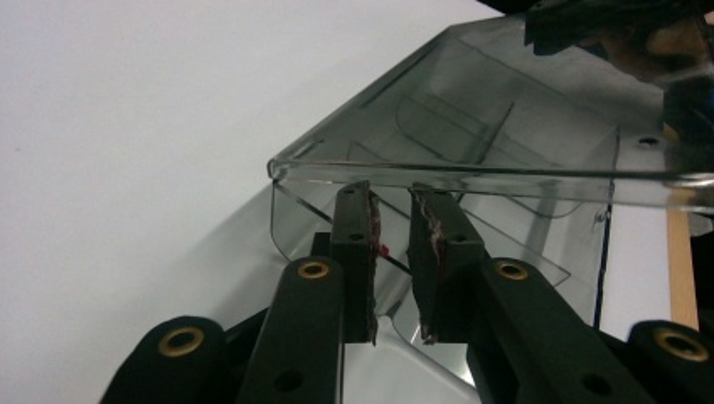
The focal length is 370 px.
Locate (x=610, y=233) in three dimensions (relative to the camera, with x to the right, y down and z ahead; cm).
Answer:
(15.6, 1.9, 22.1)

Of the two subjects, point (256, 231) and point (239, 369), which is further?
point (256, 231)

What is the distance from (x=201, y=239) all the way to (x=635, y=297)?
0.22m

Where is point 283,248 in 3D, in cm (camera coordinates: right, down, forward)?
(-3.2, 2.1, 16.1)

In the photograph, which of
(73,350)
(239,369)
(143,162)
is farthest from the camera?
(143,162)

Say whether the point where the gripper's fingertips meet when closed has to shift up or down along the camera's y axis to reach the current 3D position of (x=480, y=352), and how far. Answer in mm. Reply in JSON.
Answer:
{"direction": "down", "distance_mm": 23}

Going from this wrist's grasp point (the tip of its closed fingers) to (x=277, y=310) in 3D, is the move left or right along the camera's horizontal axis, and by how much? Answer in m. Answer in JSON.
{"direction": "left", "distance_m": 0.024}

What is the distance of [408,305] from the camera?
15.6 cm

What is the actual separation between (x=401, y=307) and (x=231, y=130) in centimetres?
13.2

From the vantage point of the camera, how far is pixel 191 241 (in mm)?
155

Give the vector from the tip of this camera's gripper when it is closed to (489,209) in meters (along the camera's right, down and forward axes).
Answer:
(0.066, -0.002, 0.095)

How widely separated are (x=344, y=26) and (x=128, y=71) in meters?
0.18

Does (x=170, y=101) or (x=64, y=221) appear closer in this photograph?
(x=64, y=221)

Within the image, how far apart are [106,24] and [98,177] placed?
0.14 m

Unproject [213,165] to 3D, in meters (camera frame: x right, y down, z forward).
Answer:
(-0.072, -0.018, 0.184)

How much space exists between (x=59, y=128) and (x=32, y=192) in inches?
1.60

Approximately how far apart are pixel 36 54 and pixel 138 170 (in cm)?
11.0

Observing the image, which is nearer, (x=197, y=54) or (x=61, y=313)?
(x=61, y=313)

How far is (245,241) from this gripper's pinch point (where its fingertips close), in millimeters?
78

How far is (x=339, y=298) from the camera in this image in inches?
2.49

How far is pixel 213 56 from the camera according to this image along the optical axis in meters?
0.24

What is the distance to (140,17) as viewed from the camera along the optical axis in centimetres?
25.3

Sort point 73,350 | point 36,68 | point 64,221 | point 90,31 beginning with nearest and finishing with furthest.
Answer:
point 73,350 < point 64,221 < point 36,68 < point 90,31

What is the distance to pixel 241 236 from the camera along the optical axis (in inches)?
6.39

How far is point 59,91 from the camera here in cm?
19.2

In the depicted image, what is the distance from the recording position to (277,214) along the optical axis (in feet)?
0.55

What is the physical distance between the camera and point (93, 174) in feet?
0.54
